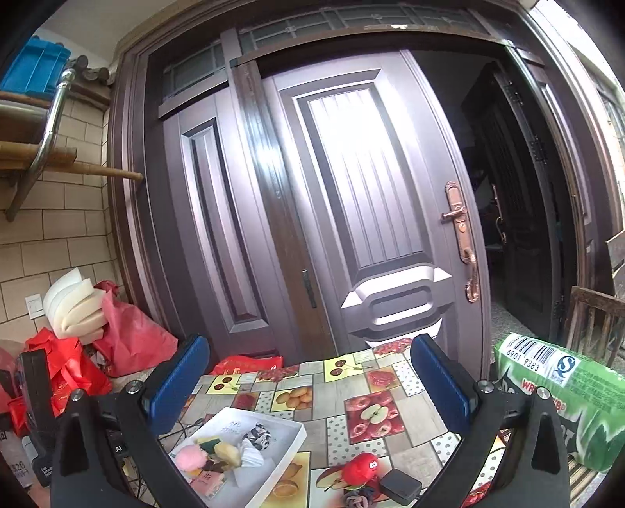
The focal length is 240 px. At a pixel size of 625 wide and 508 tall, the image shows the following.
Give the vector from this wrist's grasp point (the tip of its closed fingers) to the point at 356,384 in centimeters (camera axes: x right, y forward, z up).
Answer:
(12.8, 47.1, -29.4)

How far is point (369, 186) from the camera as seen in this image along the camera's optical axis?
0.921 metres

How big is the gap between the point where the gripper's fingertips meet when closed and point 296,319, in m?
0.771

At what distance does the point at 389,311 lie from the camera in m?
0.973

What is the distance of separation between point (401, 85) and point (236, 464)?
4.738 ft

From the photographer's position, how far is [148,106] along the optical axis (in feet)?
2.727

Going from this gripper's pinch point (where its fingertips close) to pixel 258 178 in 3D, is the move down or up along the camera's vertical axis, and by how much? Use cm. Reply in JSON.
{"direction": "up", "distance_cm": 35.5}

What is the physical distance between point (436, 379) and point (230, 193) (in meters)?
1.044

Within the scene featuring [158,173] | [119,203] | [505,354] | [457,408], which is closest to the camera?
[457,408]

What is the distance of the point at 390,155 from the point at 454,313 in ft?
2.456

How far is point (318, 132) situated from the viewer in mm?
915

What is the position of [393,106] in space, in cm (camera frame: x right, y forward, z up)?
(37.2, 85.4, 69.8)

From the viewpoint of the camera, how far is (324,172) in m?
0.936

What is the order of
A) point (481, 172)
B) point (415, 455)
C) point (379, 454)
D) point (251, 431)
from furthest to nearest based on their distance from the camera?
point (481, 172), point (251, 431), point (379, 454), point (415, 455)

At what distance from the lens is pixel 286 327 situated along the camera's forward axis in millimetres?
1011

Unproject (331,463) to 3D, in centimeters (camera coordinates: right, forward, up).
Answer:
(4.1, 34.7, -38.5)

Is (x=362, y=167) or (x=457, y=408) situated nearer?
(x=457, y=408)

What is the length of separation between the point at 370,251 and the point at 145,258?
38.04 inches

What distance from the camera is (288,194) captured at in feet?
2.725

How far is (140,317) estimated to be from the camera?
71.5 cm

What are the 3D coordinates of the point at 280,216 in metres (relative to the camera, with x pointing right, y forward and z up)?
(-0.104, 0.840, 0.171)

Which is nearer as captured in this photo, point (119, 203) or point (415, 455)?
point (415, 455)

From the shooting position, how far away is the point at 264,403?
59.7 cm

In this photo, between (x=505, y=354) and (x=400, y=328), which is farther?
(x=400, y=328)

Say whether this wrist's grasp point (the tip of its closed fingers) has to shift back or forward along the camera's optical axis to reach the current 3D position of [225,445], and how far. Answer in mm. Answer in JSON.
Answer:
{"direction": "forward", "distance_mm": 241}

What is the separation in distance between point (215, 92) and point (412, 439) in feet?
4.925

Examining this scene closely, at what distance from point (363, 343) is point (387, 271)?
0.334 metres
